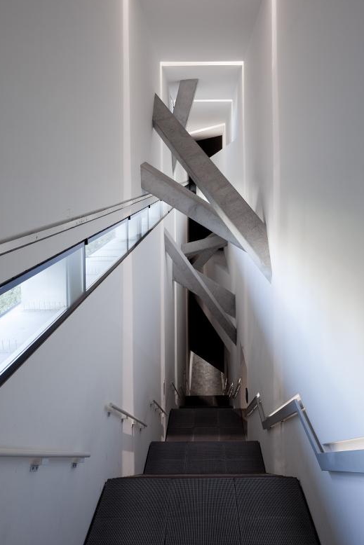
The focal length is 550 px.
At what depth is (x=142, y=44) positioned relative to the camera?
23.1 feet

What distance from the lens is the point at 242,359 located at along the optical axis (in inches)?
449

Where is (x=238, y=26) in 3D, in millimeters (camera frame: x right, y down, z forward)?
(783, -3391, 7536)

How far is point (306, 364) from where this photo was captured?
4.18 metres

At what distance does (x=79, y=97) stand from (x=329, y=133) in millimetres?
1654

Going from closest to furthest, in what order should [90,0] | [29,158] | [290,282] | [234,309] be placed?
[29,158] → [90,0] → [290,282] → [234,309]

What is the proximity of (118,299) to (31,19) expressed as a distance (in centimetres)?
289

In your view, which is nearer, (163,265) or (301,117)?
(301,117)

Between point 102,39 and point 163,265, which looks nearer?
point 102,39

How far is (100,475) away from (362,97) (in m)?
3.42

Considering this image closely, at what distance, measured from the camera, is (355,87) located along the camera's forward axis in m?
2.81

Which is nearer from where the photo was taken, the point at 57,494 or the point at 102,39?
the point at 57,494

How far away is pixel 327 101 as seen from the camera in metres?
3.41

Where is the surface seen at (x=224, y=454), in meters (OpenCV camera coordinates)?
(0.54, 2.34, 6.94)

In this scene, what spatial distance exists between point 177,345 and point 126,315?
843 centimetres

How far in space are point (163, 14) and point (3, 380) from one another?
20.3 feet

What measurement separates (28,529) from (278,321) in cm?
345

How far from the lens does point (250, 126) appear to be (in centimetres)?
826

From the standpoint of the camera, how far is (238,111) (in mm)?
10455

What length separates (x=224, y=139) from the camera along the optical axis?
15.2 m

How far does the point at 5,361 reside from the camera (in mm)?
2429

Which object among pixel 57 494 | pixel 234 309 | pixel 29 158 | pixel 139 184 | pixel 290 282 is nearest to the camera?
pixel 29 158

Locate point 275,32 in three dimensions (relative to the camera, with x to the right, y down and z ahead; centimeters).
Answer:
(97, -251, 571)
